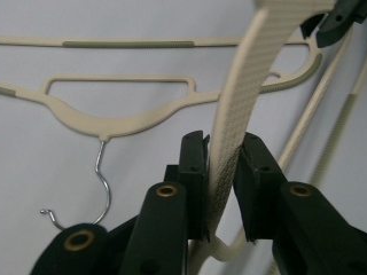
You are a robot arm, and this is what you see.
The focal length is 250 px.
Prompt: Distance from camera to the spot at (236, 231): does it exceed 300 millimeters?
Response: no

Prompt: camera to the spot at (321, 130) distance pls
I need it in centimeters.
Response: 21.4 centimeters

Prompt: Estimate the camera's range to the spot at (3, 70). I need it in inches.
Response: 10.9 inches

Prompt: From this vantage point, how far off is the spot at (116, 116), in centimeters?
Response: 23.7 centimeters

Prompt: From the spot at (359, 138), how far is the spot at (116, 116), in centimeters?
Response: 21.8 centimeters

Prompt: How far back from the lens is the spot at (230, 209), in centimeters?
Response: 18.9 centimeters

